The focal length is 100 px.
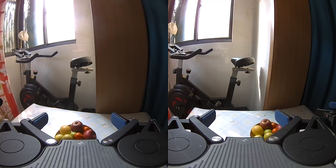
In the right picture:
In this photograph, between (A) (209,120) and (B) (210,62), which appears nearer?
(A) (209,120)

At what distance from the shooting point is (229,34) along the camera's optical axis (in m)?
1.140

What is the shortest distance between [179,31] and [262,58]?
1.316m

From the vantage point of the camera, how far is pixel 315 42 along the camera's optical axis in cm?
59.3

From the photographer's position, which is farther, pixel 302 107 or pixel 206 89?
pixel 206 89

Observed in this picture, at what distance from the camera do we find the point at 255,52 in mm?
1106

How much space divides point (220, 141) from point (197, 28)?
1.471 meters

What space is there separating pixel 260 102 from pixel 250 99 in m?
0.524

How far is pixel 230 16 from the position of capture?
3.437 feet

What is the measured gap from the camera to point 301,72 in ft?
2.157

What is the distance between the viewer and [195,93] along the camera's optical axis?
897 millimetres

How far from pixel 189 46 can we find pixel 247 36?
29.46 inches

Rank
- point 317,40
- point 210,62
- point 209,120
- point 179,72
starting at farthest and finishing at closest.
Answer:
point 210,62
point 179,72
point 317,40
point 209,120

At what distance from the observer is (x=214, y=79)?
118.0 cm

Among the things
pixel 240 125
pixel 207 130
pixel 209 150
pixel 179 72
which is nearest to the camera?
pixel 209 150

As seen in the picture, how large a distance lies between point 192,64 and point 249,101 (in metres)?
0.969

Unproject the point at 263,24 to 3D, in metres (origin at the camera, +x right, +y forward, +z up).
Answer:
(0.110, 0.738, 0.535)

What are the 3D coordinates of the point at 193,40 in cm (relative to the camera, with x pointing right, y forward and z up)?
(-79.5, 105.6, 60.7)

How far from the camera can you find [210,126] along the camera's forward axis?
469 millimetres

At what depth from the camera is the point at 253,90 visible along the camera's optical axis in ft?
4.101

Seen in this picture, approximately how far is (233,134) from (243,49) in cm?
95.7

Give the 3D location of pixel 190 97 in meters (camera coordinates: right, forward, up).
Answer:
(-0.638, 0.853, -0.139)

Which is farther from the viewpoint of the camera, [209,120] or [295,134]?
[209,120]
